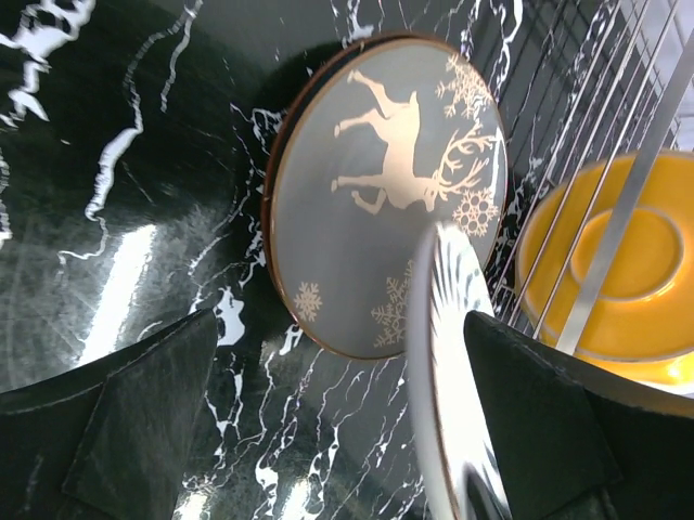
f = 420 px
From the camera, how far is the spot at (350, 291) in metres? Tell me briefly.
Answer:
About 0.282 meters from the camera.
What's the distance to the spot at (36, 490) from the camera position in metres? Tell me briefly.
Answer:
Around 0.063 meters.
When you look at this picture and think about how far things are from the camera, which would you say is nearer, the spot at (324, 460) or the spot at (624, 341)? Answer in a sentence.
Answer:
The spot at (624, 341) sits closer.
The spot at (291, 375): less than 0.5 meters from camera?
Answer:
Yes.
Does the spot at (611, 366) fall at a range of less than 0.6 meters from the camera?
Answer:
Yes.
